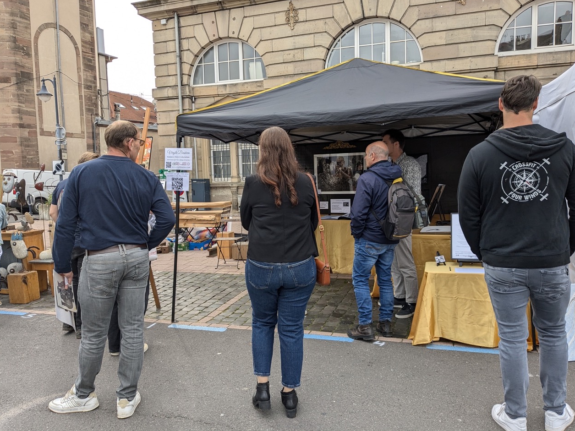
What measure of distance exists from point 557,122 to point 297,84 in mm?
3015

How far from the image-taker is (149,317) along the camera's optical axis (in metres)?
5.23

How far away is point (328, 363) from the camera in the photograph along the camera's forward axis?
3771mm

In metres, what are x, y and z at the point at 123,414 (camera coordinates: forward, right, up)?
(2.99, -1.11, -1.35)

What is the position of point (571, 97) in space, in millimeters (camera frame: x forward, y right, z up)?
(3605, 2328, 965)

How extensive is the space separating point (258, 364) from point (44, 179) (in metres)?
21.1

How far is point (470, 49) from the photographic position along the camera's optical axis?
1215cm

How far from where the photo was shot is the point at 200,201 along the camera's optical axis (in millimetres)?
16079

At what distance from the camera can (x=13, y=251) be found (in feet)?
20.0

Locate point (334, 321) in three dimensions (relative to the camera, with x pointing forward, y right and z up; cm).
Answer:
(486, 52, -117)

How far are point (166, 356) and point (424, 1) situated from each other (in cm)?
1228

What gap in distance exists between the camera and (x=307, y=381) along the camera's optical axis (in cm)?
346

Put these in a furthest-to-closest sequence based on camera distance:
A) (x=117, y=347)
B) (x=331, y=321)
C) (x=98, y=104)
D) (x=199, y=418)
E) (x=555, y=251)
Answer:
(x=98, y=104) > (x=331, y=321) > (x=117, y=347) > (x=199, y=418) > (x=555, y=251)

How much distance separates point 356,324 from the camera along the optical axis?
186 inches

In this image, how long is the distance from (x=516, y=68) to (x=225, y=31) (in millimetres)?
9047

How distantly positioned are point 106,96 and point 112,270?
30.7 meters

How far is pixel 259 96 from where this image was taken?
560cm

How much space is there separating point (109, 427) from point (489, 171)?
2873 millimetres

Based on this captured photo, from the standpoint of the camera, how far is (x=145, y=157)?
10781 mm

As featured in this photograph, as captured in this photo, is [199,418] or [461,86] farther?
[461,86]

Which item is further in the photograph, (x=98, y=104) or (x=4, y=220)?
(x=98, y=104)

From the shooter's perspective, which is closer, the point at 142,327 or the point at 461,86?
the point at 142,327

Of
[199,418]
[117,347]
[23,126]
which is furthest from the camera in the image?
[23,126]
